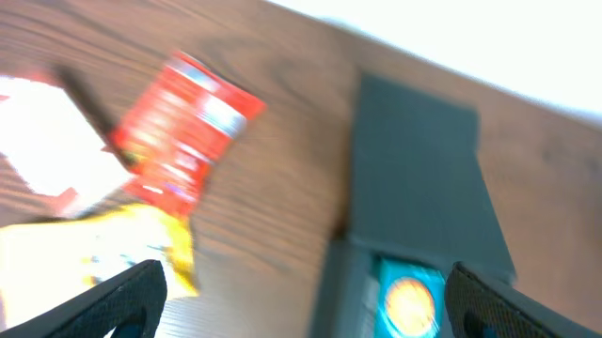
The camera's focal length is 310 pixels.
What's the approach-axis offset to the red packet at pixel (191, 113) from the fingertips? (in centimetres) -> 26.3 cm.
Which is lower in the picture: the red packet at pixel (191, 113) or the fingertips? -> The fingertips.
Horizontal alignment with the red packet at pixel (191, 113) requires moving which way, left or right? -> Left.
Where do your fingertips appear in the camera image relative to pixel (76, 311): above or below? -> Above.
